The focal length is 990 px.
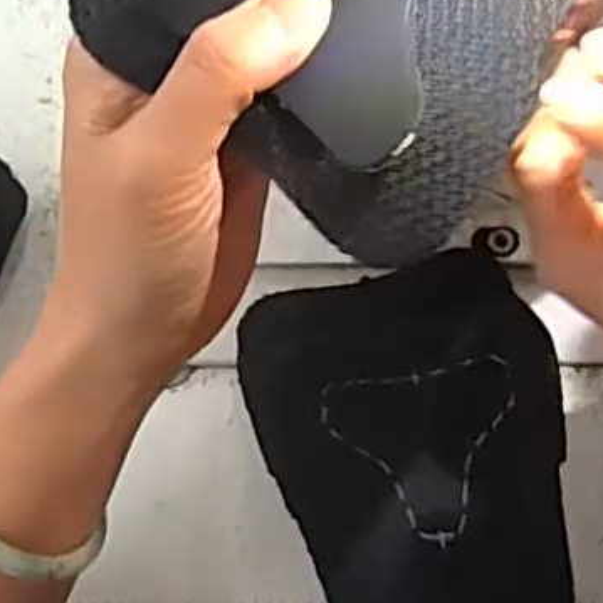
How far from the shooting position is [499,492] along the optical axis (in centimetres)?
34.8

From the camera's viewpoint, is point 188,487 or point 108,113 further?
point 188,487

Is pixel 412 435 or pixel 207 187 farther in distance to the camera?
pixel 412 435

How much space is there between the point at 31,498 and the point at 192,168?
118mm

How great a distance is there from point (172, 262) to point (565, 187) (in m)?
0.10

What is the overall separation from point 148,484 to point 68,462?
110 millimetres

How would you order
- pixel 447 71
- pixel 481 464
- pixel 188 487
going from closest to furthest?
1. pixel 447 71
2. pixel 481 464
3. pixel 188 487

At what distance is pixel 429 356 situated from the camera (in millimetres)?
359

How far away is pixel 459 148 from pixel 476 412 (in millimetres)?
149

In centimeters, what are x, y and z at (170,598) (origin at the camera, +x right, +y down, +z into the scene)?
(-4.9, 11.2, 37.7)

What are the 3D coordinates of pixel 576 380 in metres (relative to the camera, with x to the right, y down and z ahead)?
(0.110, 0.031, 0.389)

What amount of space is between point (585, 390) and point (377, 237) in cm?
18.9

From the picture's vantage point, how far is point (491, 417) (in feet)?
1.16

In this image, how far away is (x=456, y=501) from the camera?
34.6 cm

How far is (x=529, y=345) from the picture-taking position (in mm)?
358

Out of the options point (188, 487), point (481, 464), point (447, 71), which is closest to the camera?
point (447, 71)

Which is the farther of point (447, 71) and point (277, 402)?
point (277, 402)

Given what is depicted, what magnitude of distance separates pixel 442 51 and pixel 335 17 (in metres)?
0.03

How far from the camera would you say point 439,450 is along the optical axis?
0.35m

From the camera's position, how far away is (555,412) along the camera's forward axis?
35.5 centimetres

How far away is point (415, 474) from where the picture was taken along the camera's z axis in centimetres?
34.9

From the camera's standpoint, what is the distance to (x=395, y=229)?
0.23m

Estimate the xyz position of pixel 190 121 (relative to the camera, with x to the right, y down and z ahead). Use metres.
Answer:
(-0.025, -0.040, 0.224)
